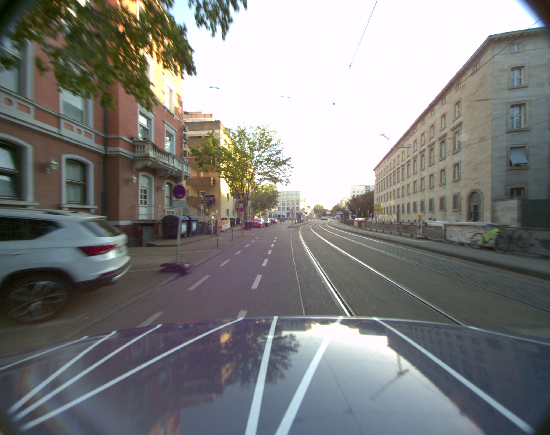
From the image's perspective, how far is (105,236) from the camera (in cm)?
369

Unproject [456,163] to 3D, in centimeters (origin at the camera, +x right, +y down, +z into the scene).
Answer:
(2455, -769, 2630)

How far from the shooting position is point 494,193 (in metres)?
20.6

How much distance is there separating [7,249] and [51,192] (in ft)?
25.7

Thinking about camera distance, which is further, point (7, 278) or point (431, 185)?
point (431, 185)

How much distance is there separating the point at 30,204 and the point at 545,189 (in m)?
38.3

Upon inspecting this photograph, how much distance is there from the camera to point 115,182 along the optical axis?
10.2 m

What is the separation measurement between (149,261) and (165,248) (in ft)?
8.37

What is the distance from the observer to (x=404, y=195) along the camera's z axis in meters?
44.8

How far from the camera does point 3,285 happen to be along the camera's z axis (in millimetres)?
2557

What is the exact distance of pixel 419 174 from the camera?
37.6 m

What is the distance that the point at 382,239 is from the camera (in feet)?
41.1

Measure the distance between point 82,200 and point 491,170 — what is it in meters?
34.4

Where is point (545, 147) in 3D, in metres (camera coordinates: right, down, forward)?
(27.06, -7.19, 19.38)

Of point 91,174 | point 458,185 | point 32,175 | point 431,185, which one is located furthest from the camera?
point 431,185

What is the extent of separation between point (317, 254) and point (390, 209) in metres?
57.7

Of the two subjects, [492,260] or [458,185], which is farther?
[458,185]

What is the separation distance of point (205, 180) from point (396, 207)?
48035mm

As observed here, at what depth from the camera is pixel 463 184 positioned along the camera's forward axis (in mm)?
24895

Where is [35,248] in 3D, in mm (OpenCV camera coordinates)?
(-3498, 412, 2804)

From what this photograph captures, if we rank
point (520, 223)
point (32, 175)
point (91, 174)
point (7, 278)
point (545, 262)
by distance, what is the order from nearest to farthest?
point (7, 278), point (545, 262), point (32, 175), point (91, 174), point (520, 223)

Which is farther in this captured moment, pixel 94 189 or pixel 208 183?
pixel 208 183

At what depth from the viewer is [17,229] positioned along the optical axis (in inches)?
109
